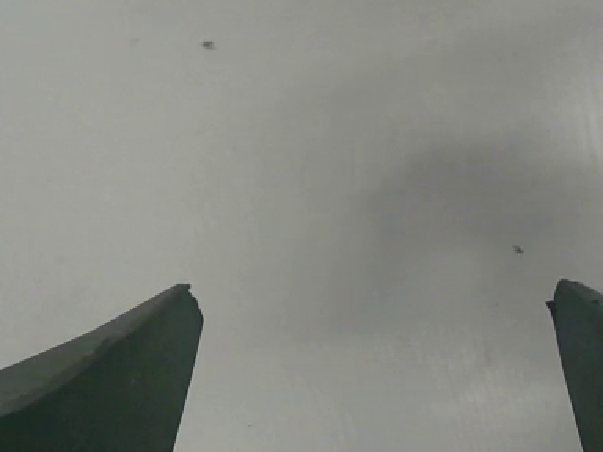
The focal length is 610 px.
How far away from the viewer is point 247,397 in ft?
0.95

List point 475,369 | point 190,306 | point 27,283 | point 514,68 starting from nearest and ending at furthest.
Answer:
point 190,306, point 514,68, point 475,369, point 27,283

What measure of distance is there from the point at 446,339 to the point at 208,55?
0.522ft

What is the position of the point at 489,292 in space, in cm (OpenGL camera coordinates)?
(7.7, -2.8, -24.5)

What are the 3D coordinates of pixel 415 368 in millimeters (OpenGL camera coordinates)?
(49, -61, -261)

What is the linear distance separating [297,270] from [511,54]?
127 mm

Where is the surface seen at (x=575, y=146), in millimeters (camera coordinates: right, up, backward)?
(106, 31, -225)

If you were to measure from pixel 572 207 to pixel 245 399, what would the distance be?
17.0 centimetres

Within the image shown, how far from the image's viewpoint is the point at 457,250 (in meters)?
0.25

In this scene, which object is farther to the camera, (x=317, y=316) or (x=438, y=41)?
(x=317, y=316)

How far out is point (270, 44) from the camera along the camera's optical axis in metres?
0.26

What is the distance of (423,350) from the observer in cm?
25.8

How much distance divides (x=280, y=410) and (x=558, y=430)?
12.3 cm

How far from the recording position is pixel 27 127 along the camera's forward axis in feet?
1.01

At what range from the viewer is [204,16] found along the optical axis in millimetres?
268

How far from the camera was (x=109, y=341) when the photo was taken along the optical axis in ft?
0.35

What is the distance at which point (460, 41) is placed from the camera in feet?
0.77

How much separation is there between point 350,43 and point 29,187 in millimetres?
172

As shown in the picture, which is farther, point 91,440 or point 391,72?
point 391,72

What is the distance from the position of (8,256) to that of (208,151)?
123 mm

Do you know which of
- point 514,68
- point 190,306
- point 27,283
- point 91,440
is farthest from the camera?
point 27,283

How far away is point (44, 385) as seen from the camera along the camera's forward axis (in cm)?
9.0
